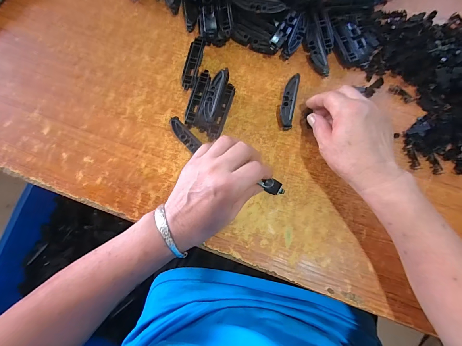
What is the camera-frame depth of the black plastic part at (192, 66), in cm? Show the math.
Edge pixels: (200, 36), (185, 90)
Actual size parallel to the image plane: about 7.8 cm
Apparent size = sqrt((200 - 185)^2 + (90 - 36)^2) = 56 px
Focal length: about 270 px
Distance from the camera = focal length * actual size / apparent size = 270 * 7.8 / 56 = 37.6 cm
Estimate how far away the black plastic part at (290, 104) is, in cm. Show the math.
Edge pixels: (293, 74), (284, 129)
Actual size parallel to the image plane: about 7.7 cm
Apparent size = sqrt((293 - 284)^2 + (129 - 74)^2) = 56 px
Distance from the camera = focal length * actual size / apparent size = 270 * 7.7 / 56 = 37.1 cm
